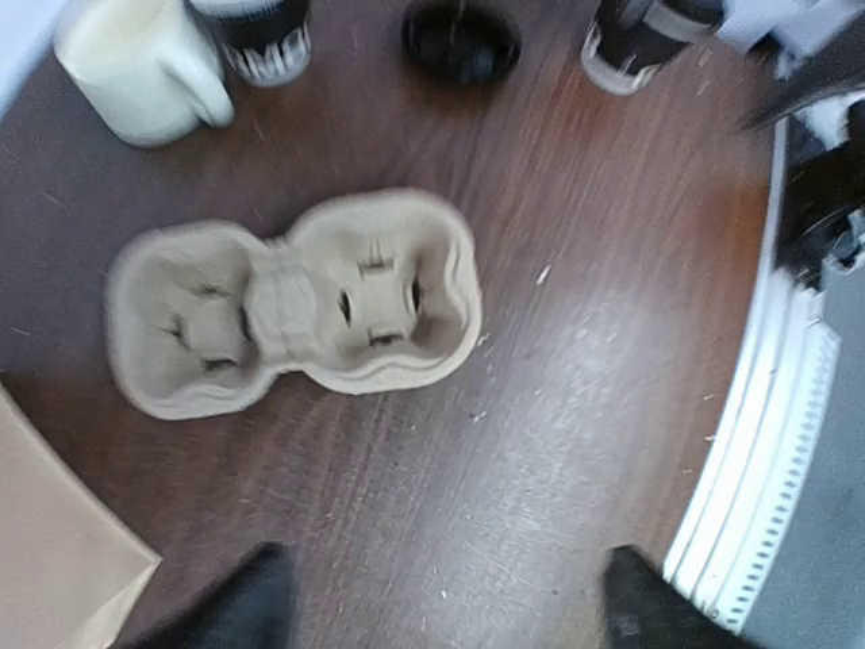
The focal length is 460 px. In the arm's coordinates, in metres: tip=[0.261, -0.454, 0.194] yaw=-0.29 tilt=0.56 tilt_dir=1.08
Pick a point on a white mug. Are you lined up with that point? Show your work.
White mug: pixel (139, 60)
Spot straight below the gripper: (412, 459)
Offset right in the image ≈ -0.174 m
Offset up in the image ≈ 0.228 m
Image right, in the arm's axes = (cos(yaw), sin(yaw)) = (cos(-0.29), sin(-0.29)) = (0.958, -0.286)
Image up, in the arm's axes = (-sin(yaw), cos(yaw)) = (0.286, 0.958)
Move = offset right × image right + offset up × image up = -0.174 × (0.958, -0.286) + 0.228 × (0.286, 0.958) = (-0.101, 0.268) m
Goal = tip + move = (0.261, -0.454) + (-0.101, 0.268) = (0.160, -0.186) m
Distance to move = √((-0.101)² + 0.268²) = 0.286 m
Lined up (within 0.02 m)? 0.286 ≥ 0.02, so no
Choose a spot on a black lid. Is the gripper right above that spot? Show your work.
Black lid: pixel (464, 43)
Spot straight below the gripper: (412, 459)
Offset right in the image ≈ 0.031 m
Offset up in the image ≈ 0.305 m
Image right, in the arm's axes = (cos(yaw), sin(yaw)) = (cos(-0.29), sin(-0.29)) = (0.958, -0.286)
Image up, in the arm's axes = (-sin(yaw), cos(yaw)) = (0.286, 0.958)
Move = offset right × image right + offset up × image up = 0.031 × (0.958, -0.286) + 0.305 × (0.286, 0.958) = (0.117, 0.283) m
Goal = tip + move = (0.261, -0.454) + (0.117, 0.283) = (0.378, -0.171) m
Distance to move = √(0.117² + 0.283²) = 0.306 m
Lined up (within 0.02 m)? 0.306 ≥ 0.02, so no
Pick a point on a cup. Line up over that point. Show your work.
Cup: pixel (262, 34)
Spot straight below the gripper: (412, 459)
Offset right in the image ≈ -0.106 m
Offset up in the image ≈ 0.261 m
Image right, in the arm's axes = (cos(yaw), sin(yaw)) = (cos(-0.29), sin(-0.29)) = (0.958, -0.286)
Image up, in the arm's axes = (-sin(yaw), cos(yaw)) = (0.286, 0.958)
Move = offset right × image right + offset up × image up = -0.106 × (0.958, -0.286) + 0.261 × (0.286, 0.958) = (-0.027, 0.280) m
Goal = tip + move = (0.261, -0.454) + (-0.027, 0.280) = (0.234, -0.174) m
Distance to move = √((-0.027)² + 0.280²) = 0.281 m
Already lined up (within 0.02 m)? 0.281 ≥ 0.02, so no
